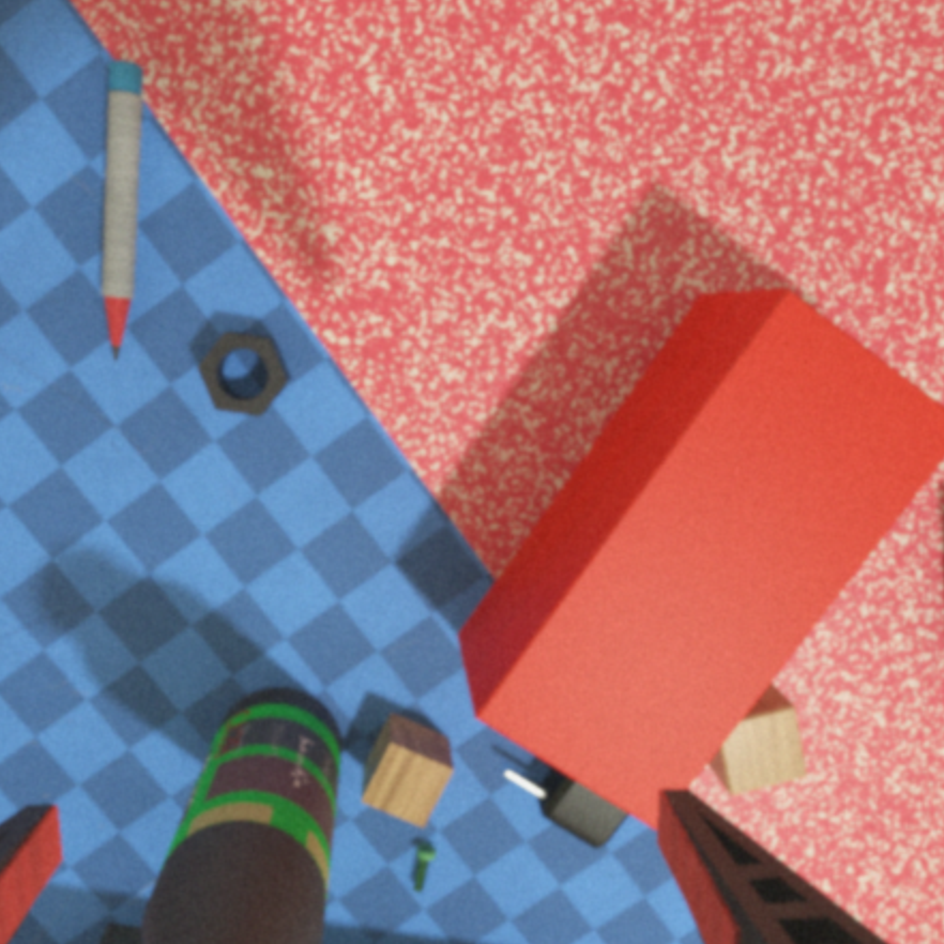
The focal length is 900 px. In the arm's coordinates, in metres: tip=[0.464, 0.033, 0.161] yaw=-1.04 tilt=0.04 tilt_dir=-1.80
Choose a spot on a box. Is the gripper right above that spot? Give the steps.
Box: at (698, 544)
Going straight down, the gripper lands at: (375, 543)
Gap right in the picture ≈ 0.092 m
Gap up in the picture ≈ 0.015 m
Picture right, in the arm's axes = (cos(yaw), sin(yaw)) = (cos(-1.04), sin(-1.04)) = (0.506, -0.862)
Picture up, in the arm's axes = (-sin(yaw), cos(yaw)) = (0.862, 0.506)
Move = gap right × picture right + gap up × picture up = 0.092 × (0.506, -0.862) + 0.015 × (0.862, 0.506) = (0.059, -0.072) m
New position = tip + move = (0.464, 0.033) + (0.059, -0.072) = (0.523, -0.039) m
Distance to move = √(0.059² + (-0.072)²) = 0.093 m
Lined up (within 0.02 m)? 0.093 ≥ 0.02, so no
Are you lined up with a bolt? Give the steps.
Bolt: at (422, 868)
Going straight down, the gripper lands at: (375, 543)
Gap right in the picture ≈ 0.014 m
Gap up in the picture ≈ -0.124 m
Picture right, in the arm's axes = (cos(yaw), sin(yaw)) = (cos(-1.04), sin(-1.04)) = (0.506, -0.862)
Picture up, in the arm's axes = (-sin(yaw), cos(yaw)) = (0.862, 0.506)
Move = gap right × picture right + gap up × picture up = 0.014 × (0.506, -0.862) + (-0.124) × (0.862, 0.506) = (-0.100, -0.075) m
New position = tip + move = (0.464, 0.033) + (-0.100, -0.075) = (0.364, -0.042) m
Distance to move = √((-0.100)² + (-0.075)²) = 0.125 m
Lined up (within 0.02 m)? 0.125 ≥ 0.02, so no
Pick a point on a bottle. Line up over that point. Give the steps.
Bottle: at (249, 855)
Going straight down, the gripper lands at: (375, 543)
Gap right in the picture ≈ -0.032 m
Gap up in the picture ≈ -0.053 m
Picture right, in the arm's axes = (cos(yaw), sin(yaw)) = (cos(-1.04), sin(-1.04)) = (0.506, -0.862)
Picture up, in the arm's axes = (-sin(yaw), cos(yaw)) = (0.862, 0.506)
Move = gap right × picture right + gap up × picture up = -0.032 × (0.506, -0.862) + (-0.053) × (0.862, 0.506) = (-0.062, 0.001) m
New position = tip + move = (0.464, 0.033) + (-0.062, 0.001) = (0.402, 0.034) m
Distance to move = √((-0.062)² + 0.001²) = 0.062 m
Lined up already (within 0.02 m)? 0.062 ≥ 0.02, so no
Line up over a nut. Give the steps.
Nut: at (225, 392)
Going straight down, the gripper lands at: (375, 543)
Gap right in the picture ≈ -0.047 m
Gap up in the picture ≈ 0.056 m
Picture right, in the arm's axes = (cos(yaw), sin(yaw)) = (cos(-1.04), sin(-1.04)) = (0.506, -0.862)
Picture up, in the arm's axes = (-sin(yaw), cos(yaw)) = (0.862, 0.506)
Move = gap right × picture right + gap up × picture up = -0.047 × (0.506, -0.862) + 0.056 × (0.862, 0.506) = (0.024, 0.069) m
New position = tip + move = (0.464, 0.033) + (0.024, 0.069) = (0.488, 0.102) m
Distance to move = √(0.024² + 0.069²) = 0.073 m
Lined up already (within 0.02 m)? 0.073 ≥ 0.02, so no
